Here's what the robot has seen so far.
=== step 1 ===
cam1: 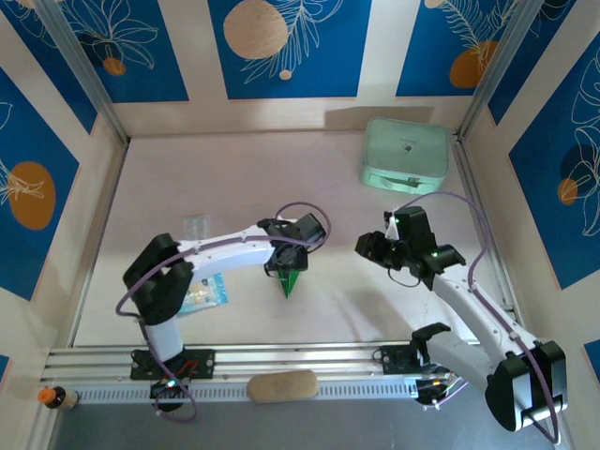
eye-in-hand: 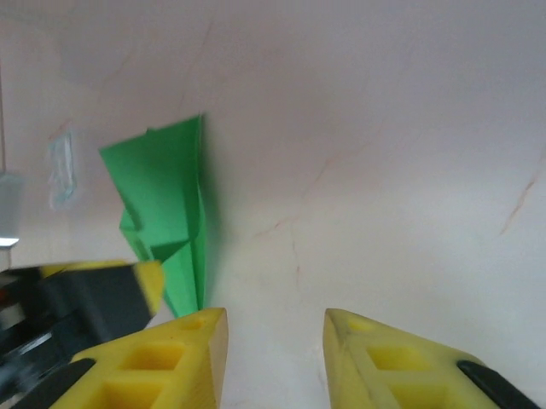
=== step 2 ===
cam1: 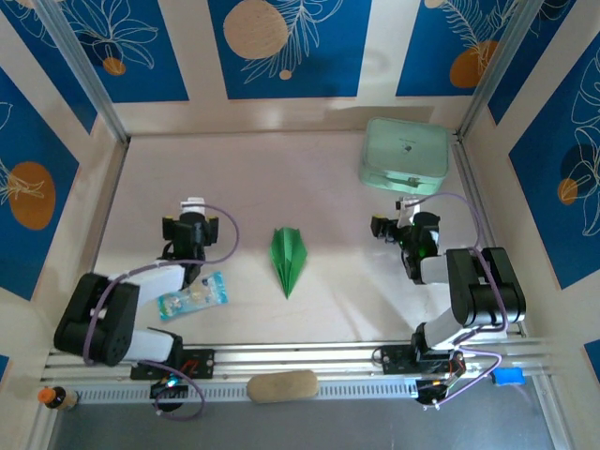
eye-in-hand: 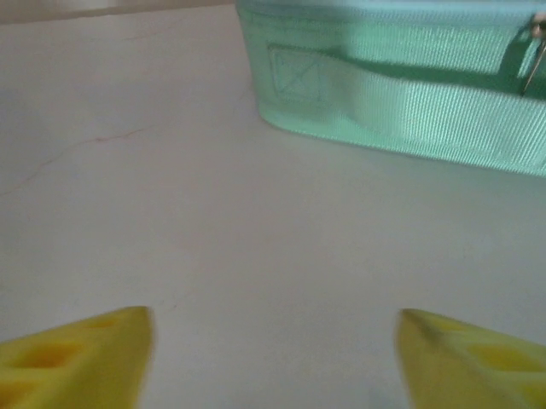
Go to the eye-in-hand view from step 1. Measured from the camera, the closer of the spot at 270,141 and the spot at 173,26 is the spot at 270,141.
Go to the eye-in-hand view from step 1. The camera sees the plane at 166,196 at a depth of 27.5 cm.
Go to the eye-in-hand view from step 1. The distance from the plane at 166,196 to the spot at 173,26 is 16.8 cm.
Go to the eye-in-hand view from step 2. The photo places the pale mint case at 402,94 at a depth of 17.0 cm.
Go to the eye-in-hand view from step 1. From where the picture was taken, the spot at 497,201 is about 16.1 cm away.
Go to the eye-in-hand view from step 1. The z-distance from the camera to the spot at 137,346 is 7.0 cm.
